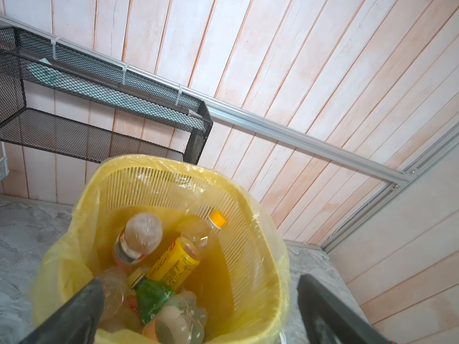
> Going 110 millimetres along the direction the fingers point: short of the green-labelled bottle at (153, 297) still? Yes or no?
Yes
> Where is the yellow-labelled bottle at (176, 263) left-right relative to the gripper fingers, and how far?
Left by 39 millimetres
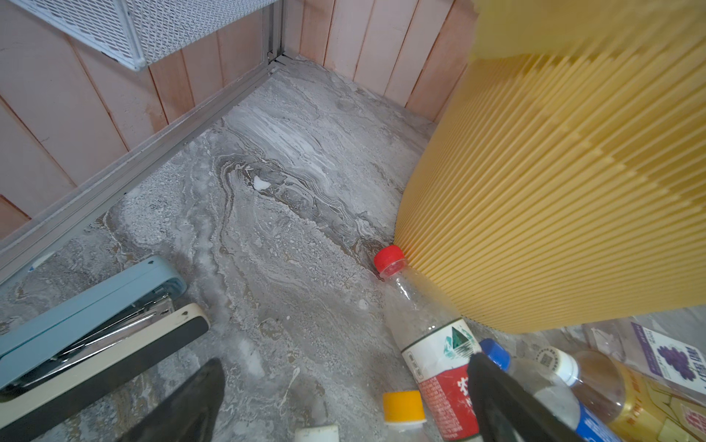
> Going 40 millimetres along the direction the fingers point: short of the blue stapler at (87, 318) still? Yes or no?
Yes
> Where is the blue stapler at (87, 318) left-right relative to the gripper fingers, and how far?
Left by 175 millimetres
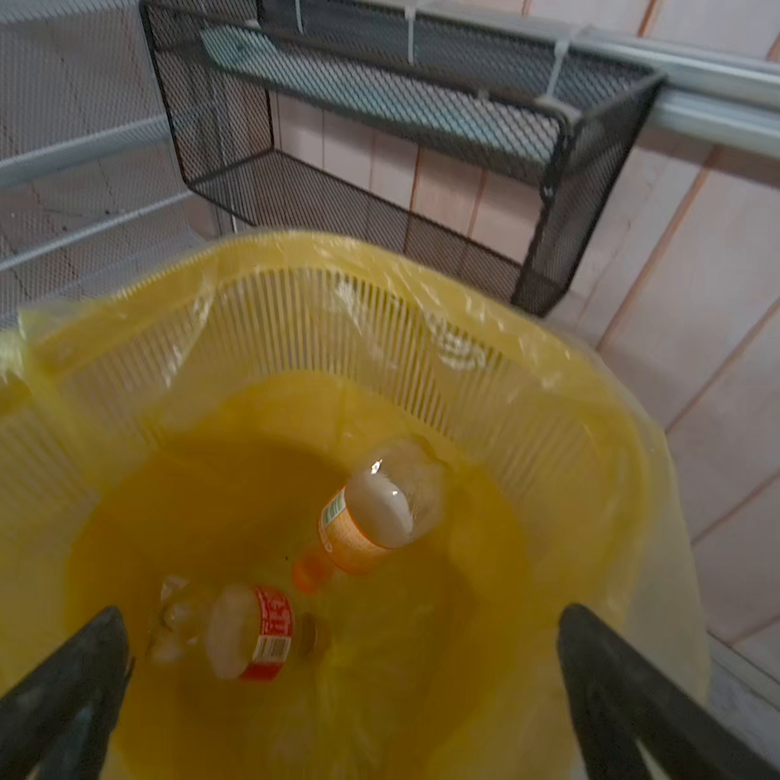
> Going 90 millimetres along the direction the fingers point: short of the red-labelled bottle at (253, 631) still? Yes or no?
Yes
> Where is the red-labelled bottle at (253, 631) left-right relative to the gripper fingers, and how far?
Left by 58 millimetres
